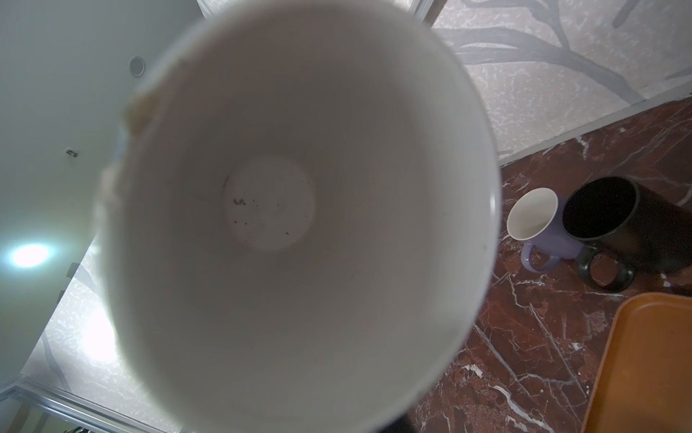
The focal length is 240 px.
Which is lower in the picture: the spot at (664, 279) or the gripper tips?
the gripper tips

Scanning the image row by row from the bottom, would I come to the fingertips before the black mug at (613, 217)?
yes

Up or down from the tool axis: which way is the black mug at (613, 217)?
down

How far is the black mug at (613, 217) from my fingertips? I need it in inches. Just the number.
17.5

